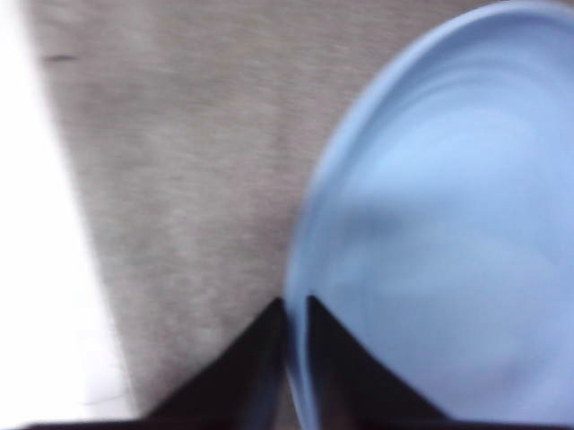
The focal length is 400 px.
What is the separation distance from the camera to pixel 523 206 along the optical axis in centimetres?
17.0

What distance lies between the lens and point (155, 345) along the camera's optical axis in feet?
0.501

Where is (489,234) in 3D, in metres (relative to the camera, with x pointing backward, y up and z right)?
(-0.168, -0.009, 0.081)

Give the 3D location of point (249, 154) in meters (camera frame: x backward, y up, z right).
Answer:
(-0.158, 0.023, -0.017)

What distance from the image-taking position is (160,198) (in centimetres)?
15.1

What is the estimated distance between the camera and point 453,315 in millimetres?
167

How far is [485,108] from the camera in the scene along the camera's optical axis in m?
0.158

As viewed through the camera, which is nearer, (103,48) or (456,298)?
(103,48)

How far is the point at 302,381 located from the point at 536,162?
0.129m

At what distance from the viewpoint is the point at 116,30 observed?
147mm

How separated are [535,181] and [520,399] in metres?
0.094

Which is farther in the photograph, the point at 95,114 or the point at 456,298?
the point at 456,298

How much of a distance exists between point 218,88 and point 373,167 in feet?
0.217

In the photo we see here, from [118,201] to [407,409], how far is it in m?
0.121

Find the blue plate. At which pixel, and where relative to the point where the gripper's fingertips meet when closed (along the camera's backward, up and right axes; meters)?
[449,223], offset (-0.039, 0.026, 0.061)

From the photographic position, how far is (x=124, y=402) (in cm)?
15.1

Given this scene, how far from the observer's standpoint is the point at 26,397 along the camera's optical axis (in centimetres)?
14.3
